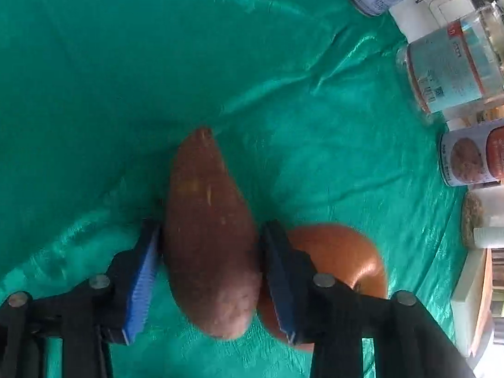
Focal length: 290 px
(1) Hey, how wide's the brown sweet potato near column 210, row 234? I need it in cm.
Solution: Around 4 centimeters.
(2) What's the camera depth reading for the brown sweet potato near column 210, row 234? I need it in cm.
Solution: Around 10 centimeters.
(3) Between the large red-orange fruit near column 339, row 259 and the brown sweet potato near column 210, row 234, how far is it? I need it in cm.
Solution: Around 6 centimeters.
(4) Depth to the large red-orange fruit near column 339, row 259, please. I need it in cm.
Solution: Around 11 centimeters.
